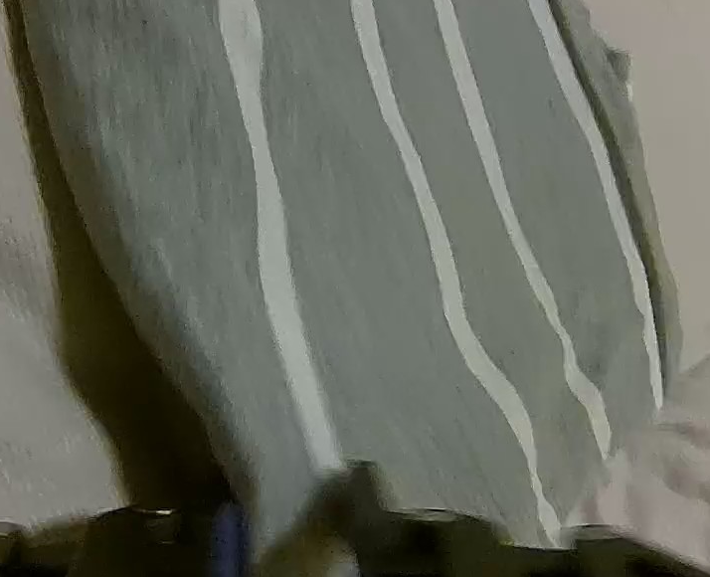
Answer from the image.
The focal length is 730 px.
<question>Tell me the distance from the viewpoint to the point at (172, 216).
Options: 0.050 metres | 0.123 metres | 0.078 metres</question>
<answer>0.123 metres</answer>
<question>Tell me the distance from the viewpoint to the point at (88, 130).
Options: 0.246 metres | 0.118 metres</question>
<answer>0.118 metres</answer>
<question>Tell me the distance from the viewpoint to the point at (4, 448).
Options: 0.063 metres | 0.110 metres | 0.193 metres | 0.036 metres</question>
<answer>0.110 metres</answer>
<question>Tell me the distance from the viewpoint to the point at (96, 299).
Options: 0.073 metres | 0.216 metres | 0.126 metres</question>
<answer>0.126 metres</answer>
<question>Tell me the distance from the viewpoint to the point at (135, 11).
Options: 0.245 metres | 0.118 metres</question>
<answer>0.118 metres</answer>
